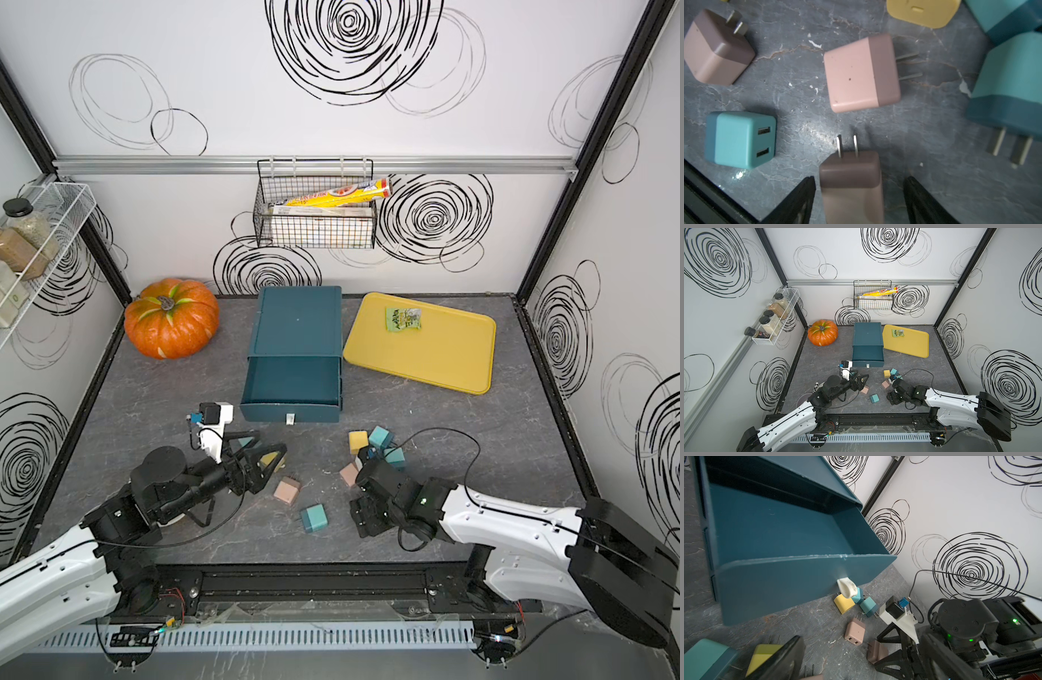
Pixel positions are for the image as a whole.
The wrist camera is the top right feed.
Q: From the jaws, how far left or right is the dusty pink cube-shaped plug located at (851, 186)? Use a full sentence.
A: The horizontal offset in the image from the tool tip to the dusty pink cube-shaped plug located at (851, 186) is 0.5 centimetres left.
